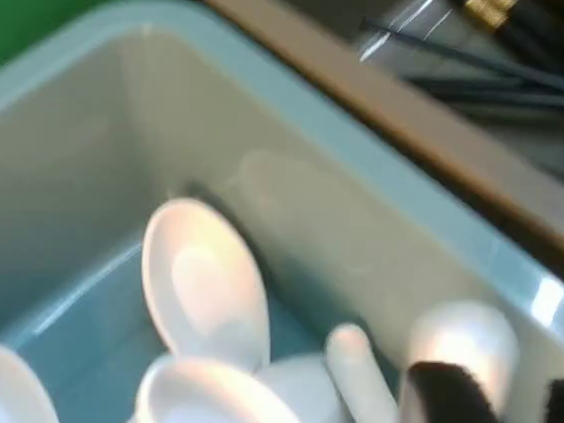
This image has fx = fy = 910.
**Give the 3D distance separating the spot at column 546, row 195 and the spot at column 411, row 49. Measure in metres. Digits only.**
0.158

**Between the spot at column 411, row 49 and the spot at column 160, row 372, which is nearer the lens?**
spot at column 160, row 372

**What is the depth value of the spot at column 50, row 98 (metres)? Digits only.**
0.282

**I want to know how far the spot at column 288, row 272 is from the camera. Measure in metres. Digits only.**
0.312

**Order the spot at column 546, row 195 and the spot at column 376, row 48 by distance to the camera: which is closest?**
spot at column 546, row 195

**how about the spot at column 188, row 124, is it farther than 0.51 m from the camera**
no

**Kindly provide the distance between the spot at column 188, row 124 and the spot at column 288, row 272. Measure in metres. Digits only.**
0.061

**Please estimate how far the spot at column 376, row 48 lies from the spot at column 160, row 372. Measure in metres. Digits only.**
0.219

